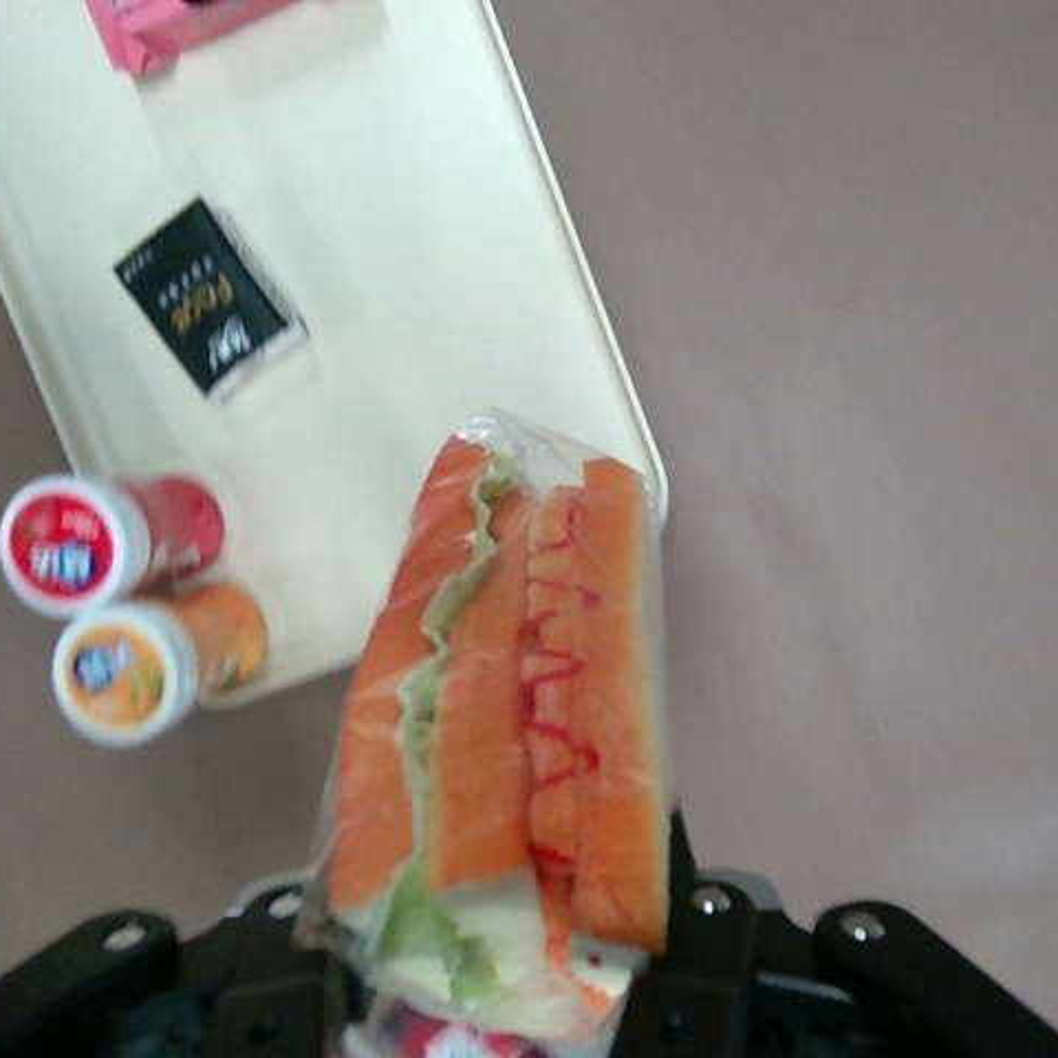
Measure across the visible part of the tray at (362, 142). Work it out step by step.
Physical size ≈ 26.6 cm
Edges: (33, 368), (546, 160)
Apparent size = √((546 - 33)² + (368 - 160)²) = 554 px
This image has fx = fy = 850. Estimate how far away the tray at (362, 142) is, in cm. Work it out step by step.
Depth = focal length × physical size / apparent size = 850 × 26.6 / 554 = 40.8 cm
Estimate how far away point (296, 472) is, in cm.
40.8
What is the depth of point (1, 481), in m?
0.424
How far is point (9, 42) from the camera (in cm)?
40.0
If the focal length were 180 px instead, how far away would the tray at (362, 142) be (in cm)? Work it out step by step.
Depth = focal length × physical size / apparent size = 180 × 26.6 / 554 = 8.6 cm
